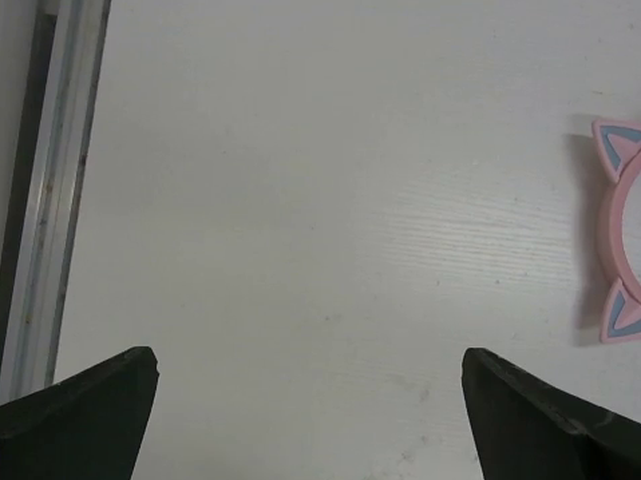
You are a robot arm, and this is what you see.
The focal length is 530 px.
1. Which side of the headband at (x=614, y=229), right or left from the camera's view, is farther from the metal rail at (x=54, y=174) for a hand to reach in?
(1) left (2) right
(2)
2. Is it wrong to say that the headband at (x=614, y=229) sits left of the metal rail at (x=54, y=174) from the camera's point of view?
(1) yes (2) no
(1)
